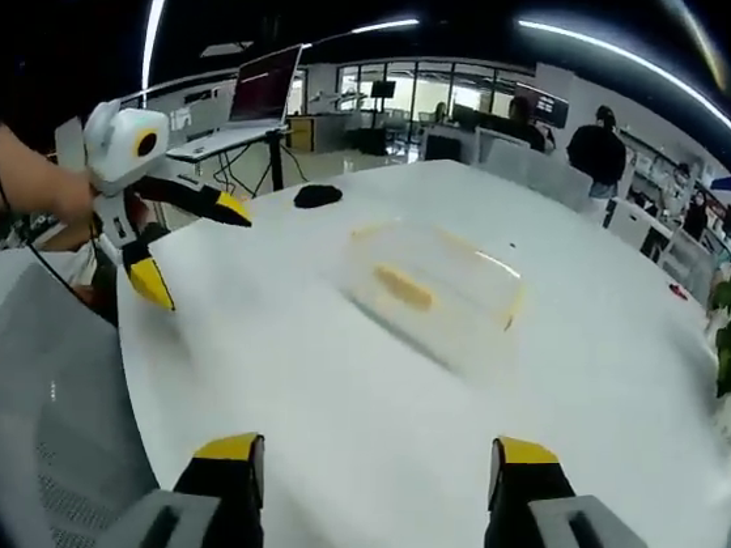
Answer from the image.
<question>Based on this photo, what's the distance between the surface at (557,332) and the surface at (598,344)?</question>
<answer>I'd say 75 millimeters.</answer>
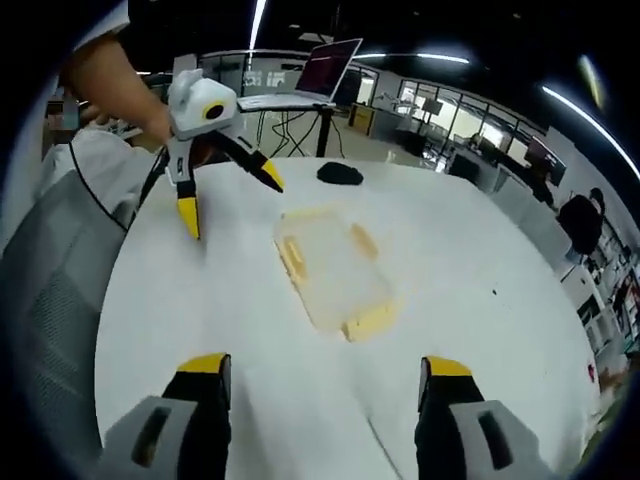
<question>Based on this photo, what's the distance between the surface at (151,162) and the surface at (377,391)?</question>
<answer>I'd say 951 millimeters.</answer>
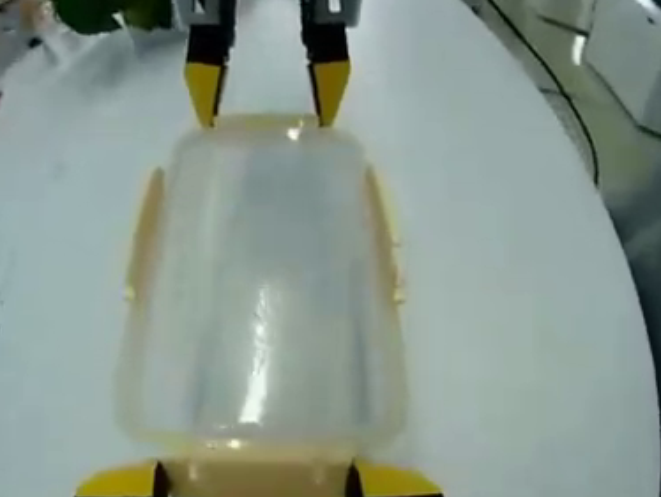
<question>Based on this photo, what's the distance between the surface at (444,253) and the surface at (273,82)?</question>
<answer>I'd say 292 millimeters.</answer>
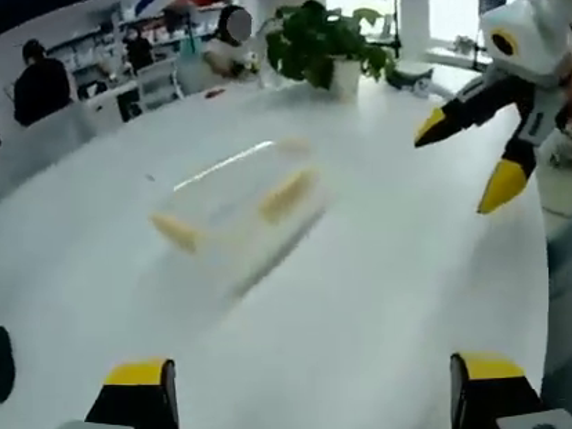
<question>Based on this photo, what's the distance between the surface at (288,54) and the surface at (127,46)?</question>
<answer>I'd say 4339 millimeters.</answer>
